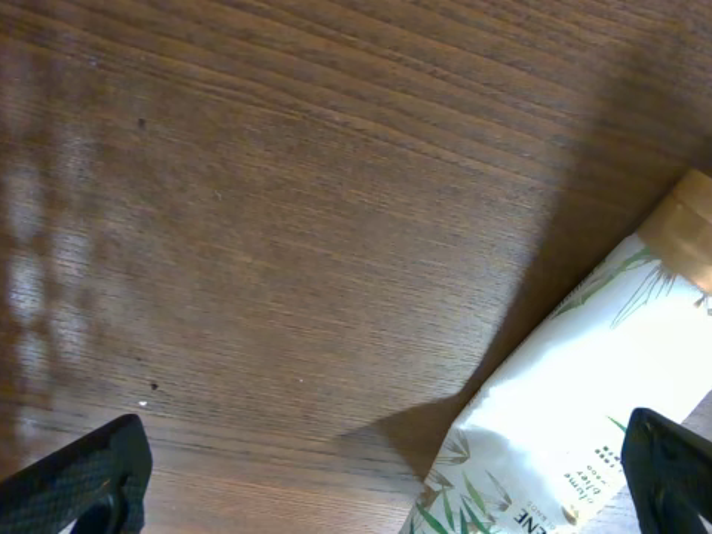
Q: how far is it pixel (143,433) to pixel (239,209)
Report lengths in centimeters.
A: 9.6 cm
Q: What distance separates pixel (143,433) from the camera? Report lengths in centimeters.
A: 9.6 cm
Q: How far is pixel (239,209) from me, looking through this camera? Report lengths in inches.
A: 6.9 in
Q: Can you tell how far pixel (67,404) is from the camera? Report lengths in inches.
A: 8.6 in
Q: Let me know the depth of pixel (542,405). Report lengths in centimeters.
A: 18.3 cm
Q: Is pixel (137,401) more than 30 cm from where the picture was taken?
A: no
